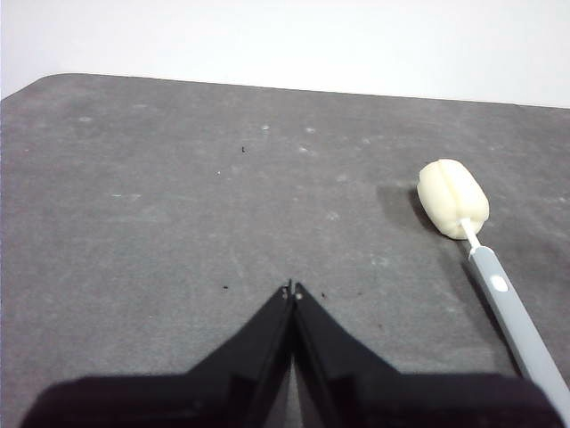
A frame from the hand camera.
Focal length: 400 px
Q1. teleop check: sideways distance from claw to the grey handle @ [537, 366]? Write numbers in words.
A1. Right fifteen centimetres.

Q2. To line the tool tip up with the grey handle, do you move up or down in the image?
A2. Down.

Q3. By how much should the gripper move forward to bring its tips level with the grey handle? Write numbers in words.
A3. Eight centimetres.

